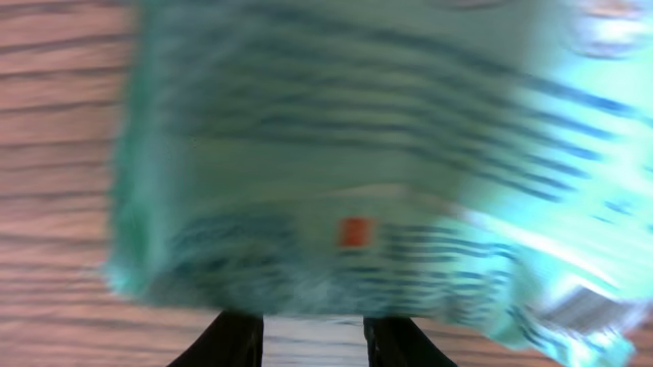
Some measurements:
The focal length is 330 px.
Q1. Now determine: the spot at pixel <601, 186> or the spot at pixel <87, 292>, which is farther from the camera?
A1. That would be the spot at pixel <87, 292>.

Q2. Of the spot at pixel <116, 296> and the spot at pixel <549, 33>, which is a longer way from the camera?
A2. The spot at pixel <116, 296> is the more distant one.

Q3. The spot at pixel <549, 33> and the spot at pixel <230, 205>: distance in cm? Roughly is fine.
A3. Around 8cm.

